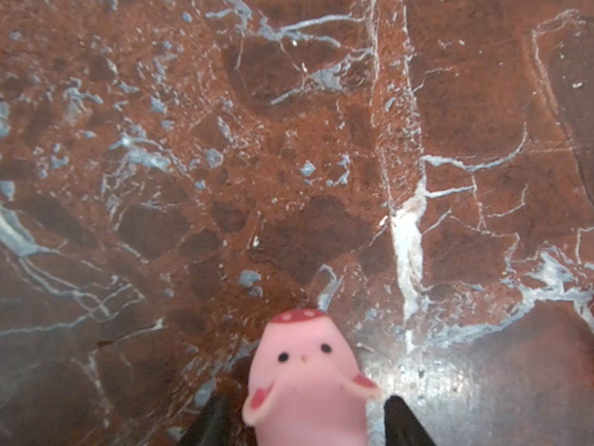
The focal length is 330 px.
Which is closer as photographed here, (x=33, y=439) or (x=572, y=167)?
(x=33, y=439)

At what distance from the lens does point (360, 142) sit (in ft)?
0.366

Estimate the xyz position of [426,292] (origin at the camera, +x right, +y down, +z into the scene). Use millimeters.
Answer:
(45, 22, 112)

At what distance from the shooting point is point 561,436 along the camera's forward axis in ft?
0.379

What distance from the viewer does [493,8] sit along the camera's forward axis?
0.120 metres

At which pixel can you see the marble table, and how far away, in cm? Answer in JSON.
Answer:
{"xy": [98, 191], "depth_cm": 10.1}

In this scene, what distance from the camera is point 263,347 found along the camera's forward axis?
0.091 meters

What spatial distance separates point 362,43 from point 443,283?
0.082 m

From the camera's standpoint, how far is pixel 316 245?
108 millimetres

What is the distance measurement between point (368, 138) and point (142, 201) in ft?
0.245

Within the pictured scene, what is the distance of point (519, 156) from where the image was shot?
0.119m

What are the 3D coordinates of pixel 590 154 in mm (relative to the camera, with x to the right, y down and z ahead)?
(114, -25, 123)

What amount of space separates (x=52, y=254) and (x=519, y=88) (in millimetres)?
165

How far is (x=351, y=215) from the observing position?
0.361 feet

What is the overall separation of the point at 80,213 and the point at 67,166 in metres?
0.013

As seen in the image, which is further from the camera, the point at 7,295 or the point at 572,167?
the point at 572,167

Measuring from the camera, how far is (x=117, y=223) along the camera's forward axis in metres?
0.101
